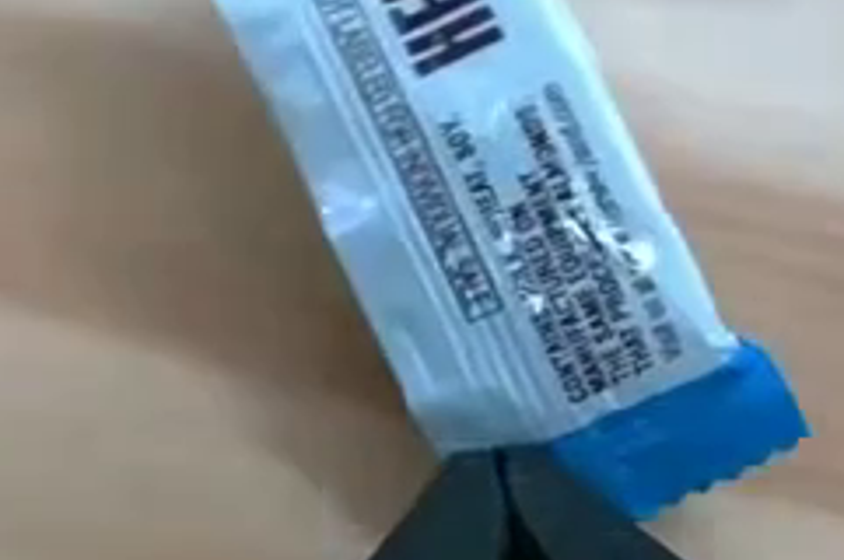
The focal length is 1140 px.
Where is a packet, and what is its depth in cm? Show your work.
Position in the image: (562, 344)
Edges: (295, 155), (563, 11)
Size in pixels = √((563 - 295)² + (155 - 11)²) = 304 px
Real size ≈ 2.7 cm
Distance = focal length × real size / size in pixels = 1140 × 2.7 / 304 = 10.1 cm
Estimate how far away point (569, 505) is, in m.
0.092
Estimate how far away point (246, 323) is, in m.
0.113
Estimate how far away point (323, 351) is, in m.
0.113
